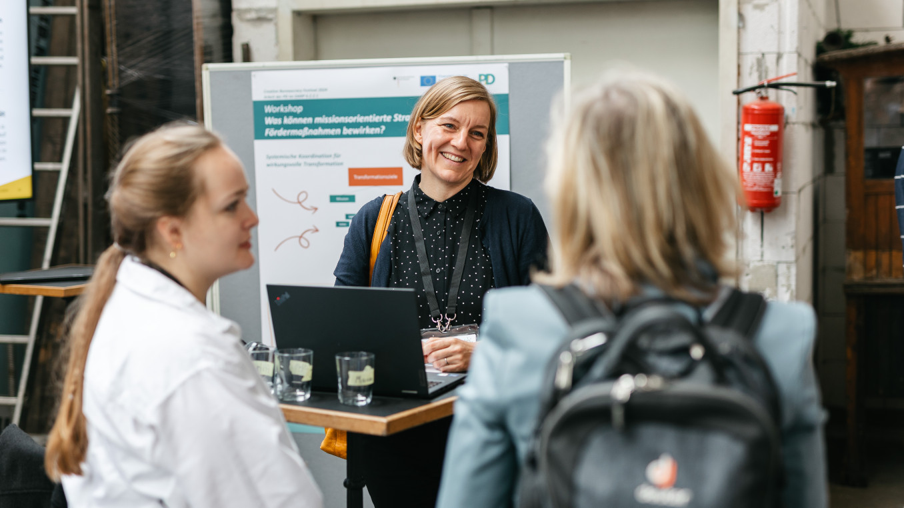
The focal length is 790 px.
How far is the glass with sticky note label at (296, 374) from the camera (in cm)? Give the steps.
Edge pixels: (293, 348), (293, 401)
True span ≈ 11.1 cm
Span in the image = 401 − 348 = 53 px
Distance from the camera = focal length × true span / span in the image = 790 × 11.1 / 53 = 165.5 cm
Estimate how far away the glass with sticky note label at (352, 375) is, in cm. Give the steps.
Edge pixels: (354, 351), (354, 405)
True span ≈ 10.8 cm
Span in the image = 405 − 351 = 54 px
Distance from the camera = focal length × true span / span in the image = 790 × 10.8 / 54 = 158.0 cm
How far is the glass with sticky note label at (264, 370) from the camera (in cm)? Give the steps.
Edge pixels: (248, 342), (274, 394)
True span ≈ 12.2 cm
Span in the image = √((274 − 248)² + (394 − 342)²) = 58 px
Distance from the camera = focal length × true span / span in the image = 790 × 12.2 / 58 = 166.2 cm
